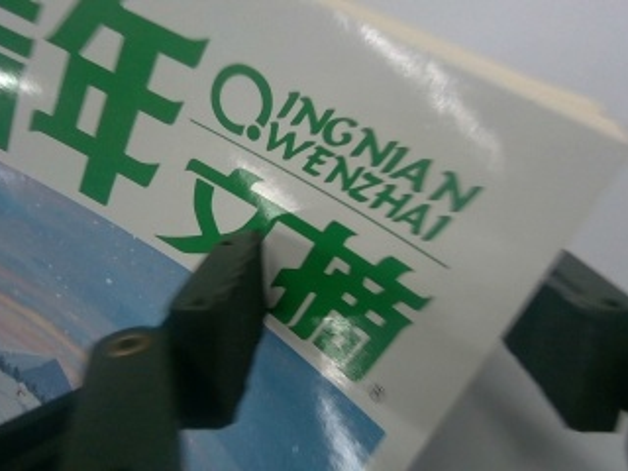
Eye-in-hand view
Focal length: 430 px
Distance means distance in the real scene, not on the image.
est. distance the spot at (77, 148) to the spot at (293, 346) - 3.8 inches
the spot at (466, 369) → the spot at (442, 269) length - 1.0 inches
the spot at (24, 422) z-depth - 2.5 inches
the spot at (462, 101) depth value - 3.9 inches
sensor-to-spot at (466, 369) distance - 4.0 inches
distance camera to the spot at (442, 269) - 4.1 inches
